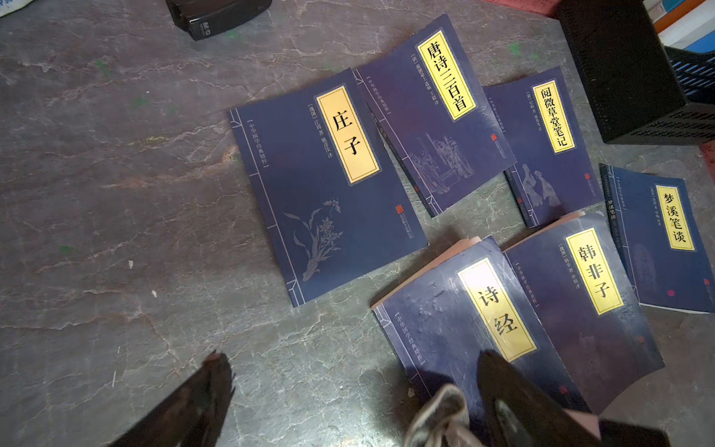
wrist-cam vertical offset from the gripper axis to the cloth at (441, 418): 148 mm down
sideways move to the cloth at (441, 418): 74 mm to the right
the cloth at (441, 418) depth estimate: 213 mm
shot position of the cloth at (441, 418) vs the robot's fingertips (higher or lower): lower
